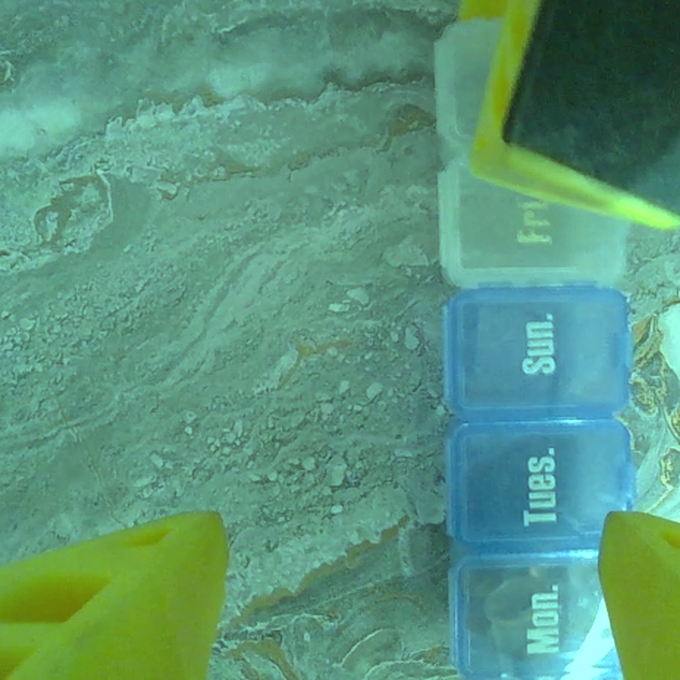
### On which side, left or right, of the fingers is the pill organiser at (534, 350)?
Right.

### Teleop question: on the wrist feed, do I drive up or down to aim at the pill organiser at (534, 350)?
Up.

